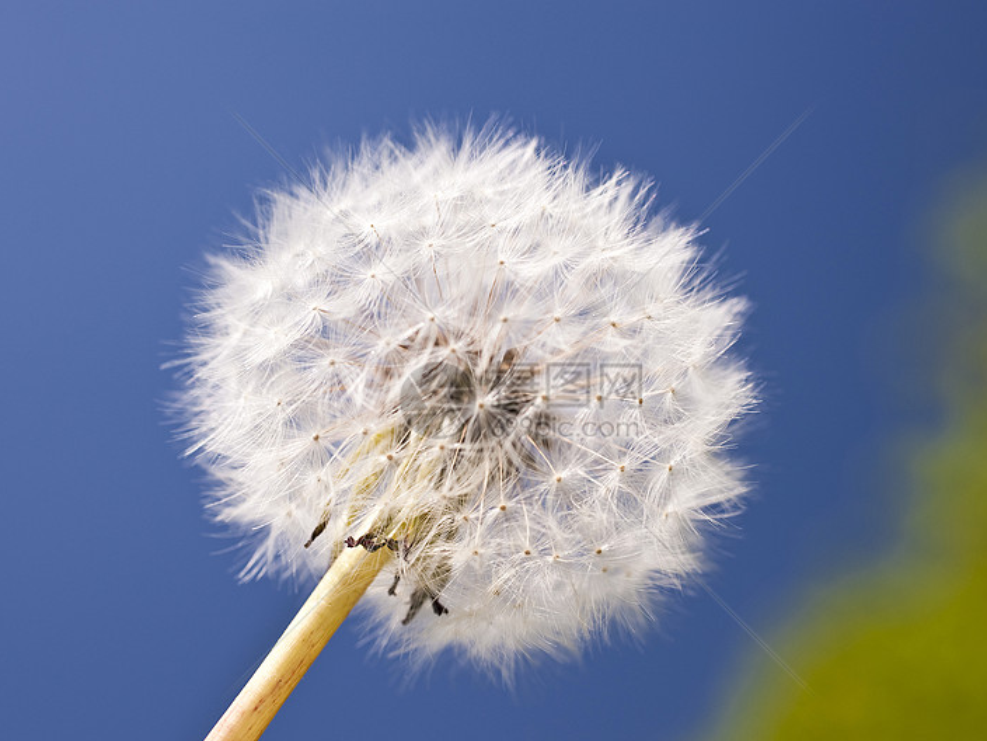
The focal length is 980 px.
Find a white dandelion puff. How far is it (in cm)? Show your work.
Position in the image: (471, 393)
Endpoints: (206, 288), (736, 498)
Size in pixels = √((736 - 206)² + (498 - 288)²) = 570 px
Real size ≈ 4.4 cm
Distance = focal length · real size / size in pixels = 980 · 4.4 / 570 = 7.6 cm
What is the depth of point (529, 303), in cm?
7.3
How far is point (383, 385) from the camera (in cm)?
7.2
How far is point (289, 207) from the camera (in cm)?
8.4
